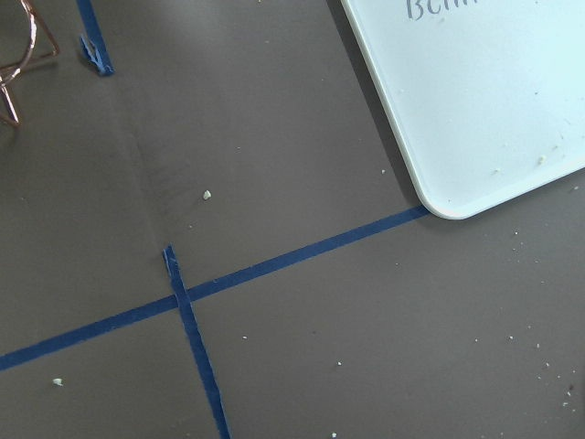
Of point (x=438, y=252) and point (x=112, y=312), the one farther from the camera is point (x=438, y=252).
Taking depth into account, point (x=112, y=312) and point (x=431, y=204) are two hundred sixty-one millimetres apart.
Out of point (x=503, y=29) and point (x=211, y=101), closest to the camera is point (x=211, y=101).
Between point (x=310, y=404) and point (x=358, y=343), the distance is fifty-nine millimetres.
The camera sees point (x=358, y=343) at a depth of three hundred thirty-five millimetres.
